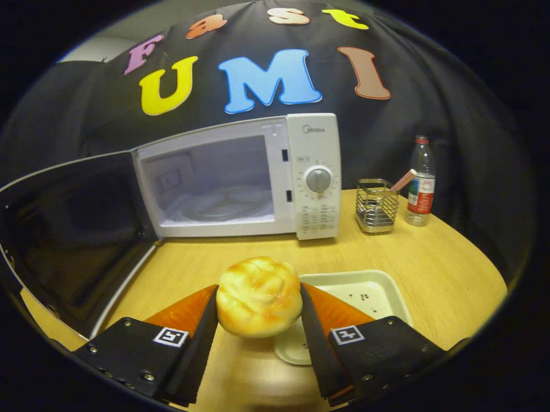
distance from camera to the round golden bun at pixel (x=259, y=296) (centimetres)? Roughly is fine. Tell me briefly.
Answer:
In this image, the depth of the round golden bun at pixel (x=259, y=296) is roughly 10cm.
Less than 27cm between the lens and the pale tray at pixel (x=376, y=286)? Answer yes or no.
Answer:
Yes.
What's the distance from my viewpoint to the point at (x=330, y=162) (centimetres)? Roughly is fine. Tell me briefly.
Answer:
The depth of the point at (x=330, y=162) is 27cm.
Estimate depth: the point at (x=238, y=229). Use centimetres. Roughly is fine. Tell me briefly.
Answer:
The range from the camera to the point at (x=238, y=229) is 34cm.
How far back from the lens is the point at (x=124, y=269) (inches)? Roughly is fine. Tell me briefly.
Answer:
From the viewpoint of this photo, the point at (x=124, y=269) is 9in away.
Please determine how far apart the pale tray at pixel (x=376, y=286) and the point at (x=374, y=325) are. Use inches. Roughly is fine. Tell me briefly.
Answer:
Going straight from the pale tray at pixel (x=376, y=286) to the point at (x=374, y=325) covers 7in.
